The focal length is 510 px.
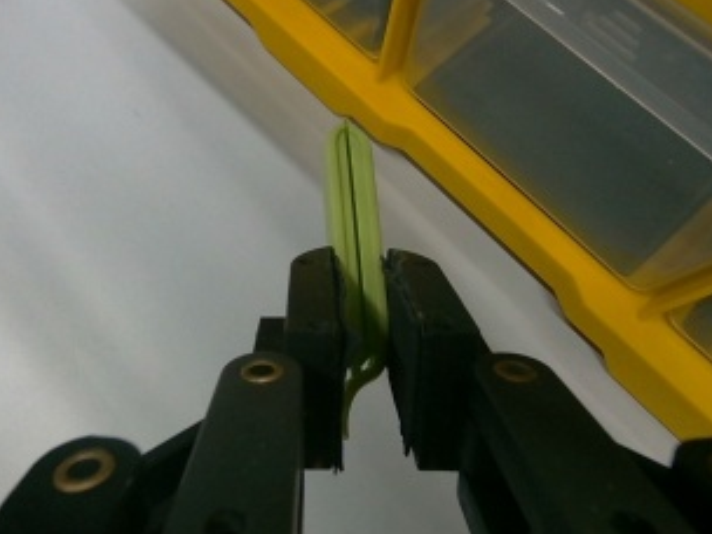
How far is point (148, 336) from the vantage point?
176 millimetres

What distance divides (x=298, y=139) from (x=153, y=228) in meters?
0.07

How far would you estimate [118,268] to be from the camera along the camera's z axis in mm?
183

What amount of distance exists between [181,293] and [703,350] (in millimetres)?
171

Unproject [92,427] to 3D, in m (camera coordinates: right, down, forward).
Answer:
(-0.088, 0.054, 0.164)

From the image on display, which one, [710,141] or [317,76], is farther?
[317,76]

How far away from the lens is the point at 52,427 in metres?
0.16

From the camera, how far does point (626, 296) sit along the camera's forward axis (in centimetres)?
17.0

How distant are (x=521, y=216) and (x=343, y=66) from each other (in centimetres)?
8.6

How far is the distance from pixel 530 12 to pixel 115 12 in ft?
0.63

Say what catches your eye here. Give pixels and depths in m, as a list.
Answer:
- thin pale-green strip (354,216): 0.090 m

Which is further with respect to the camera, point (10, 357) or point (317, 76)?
point (317, 76)

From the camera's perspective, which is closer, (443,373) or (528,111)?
(443,373)

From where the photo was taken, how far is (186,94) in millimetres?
211

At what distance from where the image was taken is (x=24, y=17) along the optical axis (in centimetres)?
21.7

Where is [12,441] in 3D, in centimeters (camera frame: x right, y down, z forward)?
(-11.3, 5.8, 15.9)

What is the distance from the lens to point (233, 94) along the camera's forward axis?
21.3 cm

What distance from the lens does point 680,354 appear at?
165mm
